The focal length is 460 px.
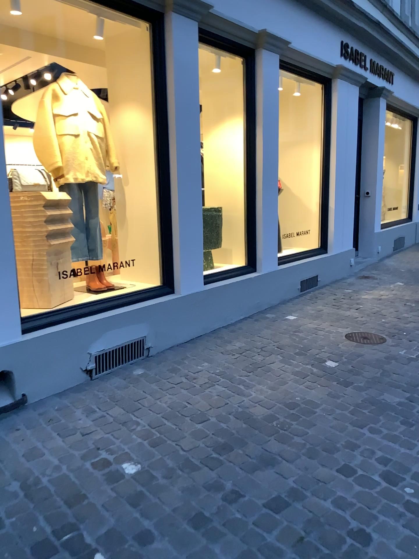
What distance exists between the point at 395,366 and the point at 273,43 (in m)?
3.28

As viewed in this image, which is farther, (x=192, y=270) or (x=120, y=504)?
(x=192, y=270)

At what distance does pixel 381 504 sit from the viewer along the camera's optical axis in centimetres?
192

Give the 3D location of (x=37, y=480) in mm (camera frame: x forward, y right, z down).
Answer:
(2084, -771, 931)

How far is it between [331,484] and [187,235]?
2320 millimetres

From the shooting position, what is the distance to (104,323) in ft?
10.7

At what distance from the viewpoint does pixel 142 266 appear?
415cm

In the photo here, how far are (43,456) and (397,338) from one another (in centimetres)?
291

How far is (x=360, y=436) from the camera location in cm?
243

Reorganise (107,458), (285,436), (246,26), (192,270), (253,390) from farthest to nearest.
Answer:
(246,26)
(192,270)
(253,390)
(285,436)
(107,458)

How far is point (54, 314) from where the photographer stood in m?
3.05

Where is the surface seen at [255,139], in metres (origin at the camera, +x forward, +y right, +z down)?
(4.65, 0.47, -1.34)

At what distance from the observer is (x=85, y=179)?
3697 millimetres

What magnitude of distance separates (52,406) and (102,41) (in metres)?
2.94

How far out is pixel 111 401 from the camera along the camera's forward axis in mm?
2832

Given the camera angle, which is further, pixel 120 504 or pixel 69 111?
pixel 69 111

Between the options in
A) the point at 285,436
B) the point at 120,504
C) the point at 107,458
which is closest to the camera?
the point at 120,504

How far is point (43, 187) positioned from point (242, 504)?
88.0 inches

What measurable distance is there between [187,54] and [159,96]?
391 mm

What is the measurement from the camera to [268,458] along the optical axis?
2246 mm

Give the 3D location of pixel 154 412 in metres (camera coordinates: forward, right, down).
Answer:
(2.70, -0.31, 0.81)

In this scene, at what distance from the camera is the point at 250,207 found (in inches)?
188
